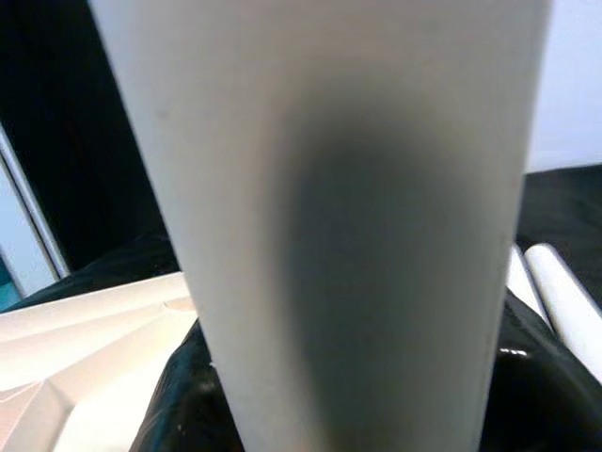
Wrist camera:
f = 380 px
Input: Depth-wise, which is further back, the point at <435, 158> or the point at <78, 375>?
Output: The point at <78, 375>, by depth.
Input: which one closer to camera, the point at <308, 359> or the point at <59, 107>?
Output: Going with the point at <308, 359>.
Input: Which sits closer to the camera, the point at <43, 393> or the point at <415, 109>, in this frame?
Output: The point at <415, 109> is closer to the camera.
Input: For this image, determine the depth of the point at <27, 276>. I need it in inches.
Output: 33.4 inches from the camera.
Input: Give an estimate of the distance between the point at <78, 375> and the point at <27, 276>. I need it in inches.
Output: Roughly 30.0 inches.
